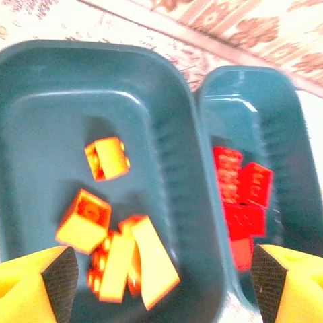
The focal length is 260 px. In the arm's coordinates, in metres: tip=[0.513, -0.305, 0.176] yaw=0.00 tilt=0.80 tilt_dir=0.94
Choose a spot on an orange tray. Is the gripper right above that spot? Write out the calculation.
Orange tray: pixel (15, 134)
Spot straight below the gripper: (77, 231)
Error right in the image: about -0.048 m
Error up in the image: about 0.077 m
Image right, in the arm's axes = (cos(yaw), sin(yaw)) = (cos(0.00), sin(0.00)) = (1.000, 0.000)
Image up, in the arm's axes = (-sin(yaw), cos(yaw)) = (0.000, 1.000)
Move = error right * image right + error up * image up = -0.048 * (1.000, 0.000) + 0.077 * (0.000, 1.000) = (-0.048, 0.077) m
Goal = tip + move = (0.513, -0.305) + (-0.048, 0.077) = (0.465, -0.228) m
Distance to move = sqrt((-0.048)^2 + 0.077^2) = 0.091 m
Lined up (within 0.02 m)? 0.091 >= 0.02, so no
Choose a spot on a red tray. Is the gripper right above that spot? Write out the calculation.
Red tray: pixel (292, 134)
Spot straight below the gripper: (77, 231)
Error right in the image: about 0.255 m
Error up in the image: about 0.105 m
Image right, in the arm's axes = (cos(yaw), sin(yaw)) = (cos(0.00), sin(0.00)) = (1.000, 0.000)
Image up, in the arm's axes = (-sin(yaw), cos(yaw)) = (0.000, 1.000)
Move = error right * image right + error up * image up = 0.255 * (1.000, 0.000) + 0.105 * (0.000, 1.000) = (0.255, 0.105) m
Goal = tip + move = (0.513, -0.305) + (0.255, 0.105) = (0.768, -0.200) m
Distance to move = sqrt(0.255^2 + 0.105^2) = 0.276 m
Lined up (within 0.02 m)? 0.276 >= 0.02, so no
